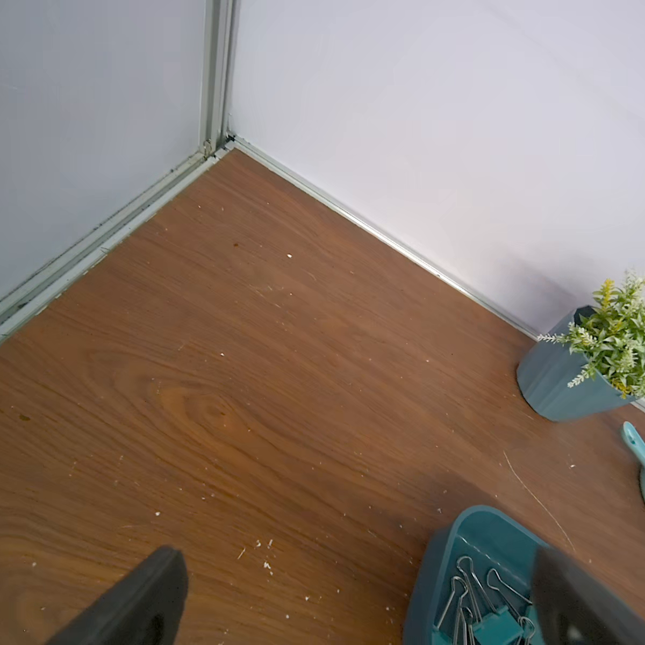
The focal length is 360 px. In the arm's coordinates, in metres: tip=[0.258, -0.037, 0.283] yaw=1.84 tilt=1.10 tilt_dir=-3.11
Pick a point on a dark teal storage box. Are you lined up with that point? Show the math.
Dark teal storage box: pixel (487, 536)
Where the gripper would land, going straight down: (217, 584)
Gap right in the image ≈ 0.270 m
Gap up in the image ≈ 0.043 m
Image right, in the arm's axes = (cos(yaw), sin(yaw)) = (cos(1.84), sin(1.84)) = (-0.266, 0.964)
Image up, in the arm's axes = (-sin(yaw), cos(yaw)) = (-0.964, -0.266)
Move = gap right * image right + gap up * image up = 0.270 * (-0.266, 0.964) + 0.043 * (-0.964, -0.266) = (-0.113, 0.249) m
Target = tip + move = (0.258, -0.037) + (-0.113, 0.249) = (0.145, 0.212) m
Distance to move = sqrt((-0.113)^2 + 0.249^2) = 0.273 m
Lined up (within 0.02 m)? 0.273 >= 0.02, so no
